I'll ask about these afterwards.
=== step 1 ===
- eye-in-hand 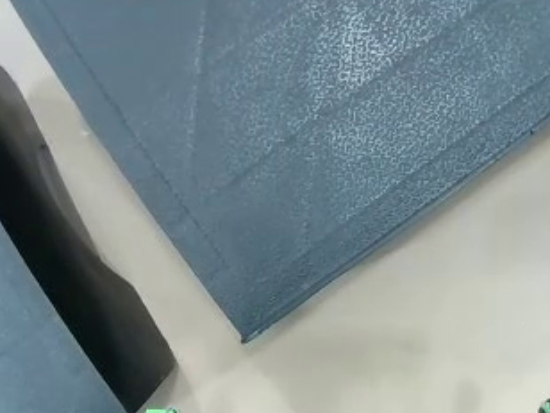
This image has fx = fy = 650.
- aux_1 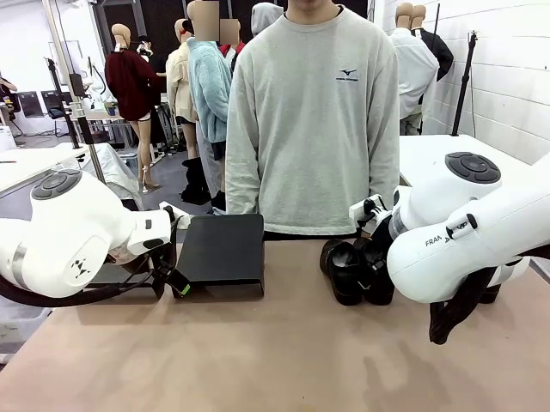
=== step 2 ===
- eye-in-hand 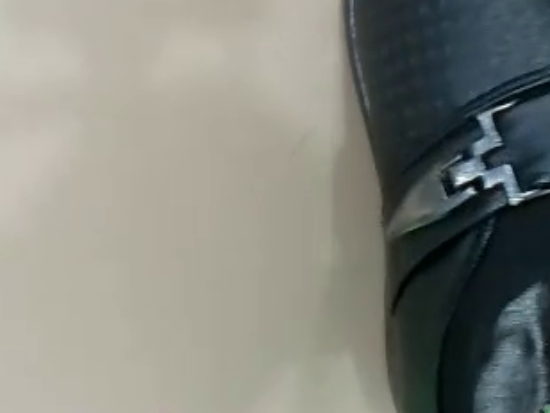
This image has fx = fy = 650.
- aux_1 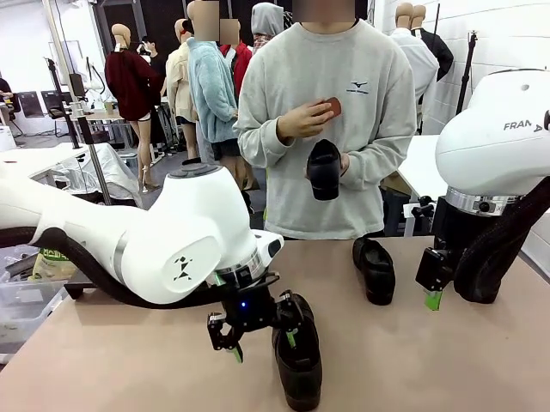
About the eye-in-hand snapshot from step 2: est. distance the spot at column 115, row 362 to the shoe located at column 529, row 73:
6in
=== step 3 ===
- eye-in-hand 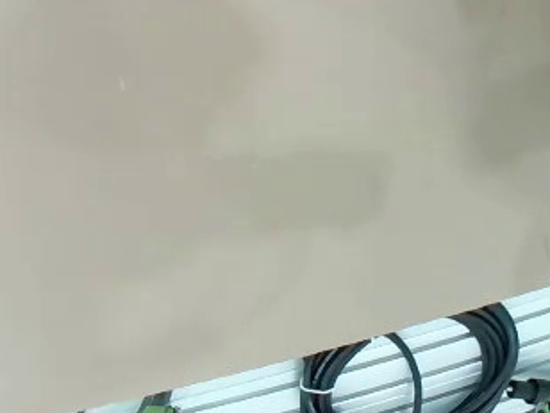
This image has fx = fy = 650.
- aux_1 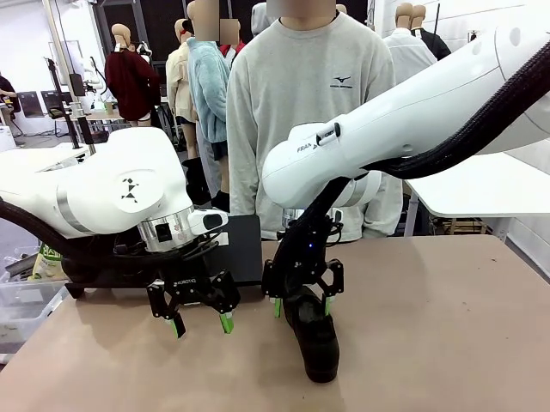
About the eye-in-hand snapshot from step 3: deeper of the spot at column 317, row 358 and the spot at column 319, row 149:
the spot at column 317, row 358
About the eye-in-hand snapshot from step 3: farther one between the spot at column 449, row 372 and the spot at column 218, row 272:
the spot at column 449, row 372
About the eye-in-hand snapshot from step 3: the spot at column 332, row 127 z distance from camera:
9in
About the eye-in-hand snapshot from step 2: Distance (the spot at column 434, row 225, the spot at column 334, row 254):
3in
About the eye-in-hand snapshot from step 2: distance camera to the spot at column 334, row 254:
8in
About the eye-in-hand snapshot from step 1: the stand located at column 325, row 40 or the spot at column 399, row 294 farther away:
the spot at column 399, row 294
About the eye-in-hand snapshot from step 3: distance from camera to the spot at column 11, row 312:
10in
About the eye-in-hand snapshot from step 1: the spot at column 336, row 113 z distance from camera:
7in
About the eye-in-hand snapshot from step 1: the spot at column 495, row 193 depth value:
9in
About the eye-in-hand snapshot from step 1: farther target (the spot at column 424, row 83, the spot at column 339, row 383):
the spot at column 339, row 383
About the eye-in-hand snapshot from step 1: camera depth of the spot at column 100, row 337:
9in
